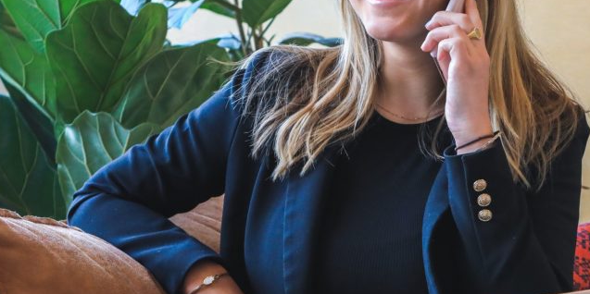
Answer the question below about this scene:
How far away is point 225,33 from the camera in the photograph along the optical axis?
3250mm

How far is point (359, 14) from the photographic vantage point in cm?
154

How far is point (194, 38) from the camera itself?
3283 mm

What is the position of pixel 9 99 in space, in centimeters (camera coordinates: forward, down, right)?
(231, -11, -65)

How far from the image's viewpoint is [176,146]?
154 cm

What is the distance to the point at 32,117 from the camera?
7.71ft

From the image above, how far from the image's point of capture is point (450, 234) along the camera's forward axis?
4.62 feet

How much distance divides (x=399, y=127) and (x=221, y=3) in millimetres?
1062

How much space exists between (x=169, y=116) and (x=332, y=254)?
0.82 m

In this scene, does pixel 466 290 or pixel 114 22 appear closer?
pixel 466 290

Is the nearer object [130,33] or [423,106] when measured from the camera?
[423,106]

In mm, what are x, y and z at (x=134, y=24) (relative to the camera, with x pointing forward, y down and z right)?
(2077, -253, -330)

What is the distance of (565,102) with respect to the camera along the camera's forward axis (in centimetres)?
158

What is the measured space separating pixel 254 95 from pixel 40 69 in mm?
793

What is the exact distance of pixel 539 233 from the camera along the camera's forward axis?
1.46 m

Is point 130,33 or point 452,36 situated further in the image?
point 130,33

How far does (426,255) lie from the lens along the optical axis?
4.52 feet

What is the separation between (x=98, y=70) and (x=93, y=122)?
0.62 feet

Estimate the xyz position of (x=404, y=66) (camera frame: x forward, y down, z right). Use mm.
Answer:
(1583, -129, 174)

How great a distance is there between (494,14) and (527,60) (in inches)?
4.1

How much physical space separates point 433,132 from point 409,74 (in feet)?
0.38
